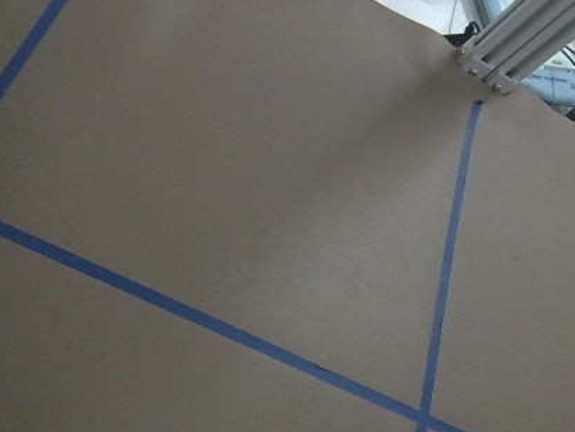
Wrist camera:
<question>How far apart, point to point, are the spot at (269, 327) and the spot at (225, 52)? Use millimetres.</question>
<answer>Somewhere around 248 millimetres.</answer>
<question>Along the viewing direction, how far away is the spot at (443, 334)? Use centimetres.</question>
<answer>I'd say 55.9 centimetres.</answer>
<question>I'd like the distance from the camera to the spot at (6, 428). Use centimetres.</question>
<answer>38.9 centimetres from the camera.</answer>
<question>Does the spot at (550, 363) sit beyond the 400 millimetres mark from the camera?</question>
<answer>Yes.</answer>
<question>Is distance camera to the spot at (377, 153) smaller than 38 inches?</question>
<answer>Yes.</answer>
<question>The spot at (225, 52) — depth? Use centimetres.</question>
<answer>Roughly 57.8 centimetres.</answer>
